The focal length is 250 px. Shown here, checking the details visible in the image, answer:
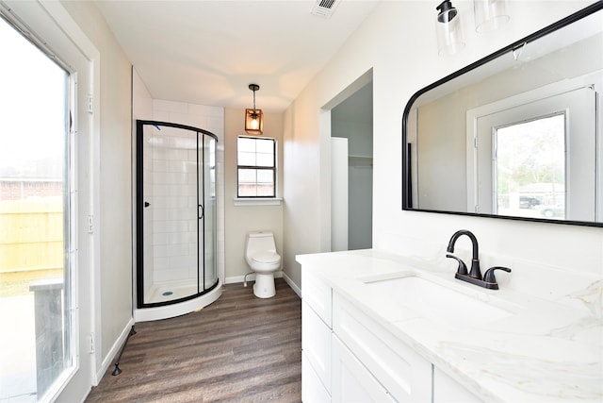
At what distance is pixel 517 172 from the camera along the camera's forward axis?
92 centimetres

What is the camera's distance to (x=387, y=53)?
62.2 inches

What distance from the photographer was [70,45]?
4.45ft

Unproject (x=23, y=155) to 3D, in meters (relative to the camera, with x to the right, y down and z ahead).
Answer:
(-1.23, -0.20, 1.11)

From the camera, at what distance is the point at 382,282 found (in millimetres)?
1144

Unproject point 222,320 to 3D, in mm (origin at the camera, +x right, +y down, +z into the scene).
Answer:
(-798, 1204, 2539)

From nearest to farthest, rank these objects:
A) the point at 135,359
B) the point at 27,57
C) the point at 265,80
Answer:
1. the point at 27,57
2. the point at 135,359
3. the point at 265,80

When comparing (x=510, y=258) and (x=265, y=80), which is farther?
(x=265, y=80)

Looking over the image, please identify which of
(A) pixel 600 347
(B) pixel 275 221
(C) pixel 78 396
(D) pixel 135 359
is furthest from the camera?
(B) pixel 275 221

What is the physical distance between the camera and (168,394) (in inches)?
61.9

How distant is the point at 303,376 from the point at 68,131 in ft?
6.37

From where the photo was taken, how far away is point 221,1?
1.63 meters

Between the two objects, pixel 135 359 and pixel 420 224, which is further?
pixel 135 359

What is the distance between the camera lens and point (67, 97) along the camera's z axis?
4.64 ft

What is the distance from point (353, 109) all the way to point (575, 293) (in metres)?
3.19

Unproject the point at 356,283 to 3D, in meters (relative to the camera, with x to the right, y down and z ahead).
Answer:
(0.23, 0.34, 1.05)

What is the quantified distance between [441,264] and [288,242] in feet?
8.24

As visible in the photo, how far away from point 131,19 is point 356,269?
2297mm

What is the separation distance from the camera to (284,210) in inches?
150

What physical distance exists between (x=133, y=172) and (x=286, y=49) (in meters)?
1.88

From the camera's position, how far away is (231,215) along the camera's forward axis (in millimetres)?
3643

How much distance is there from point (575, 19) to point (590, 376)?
96 centimetres

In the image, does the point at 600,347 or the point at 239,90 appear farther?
the point at 239,90
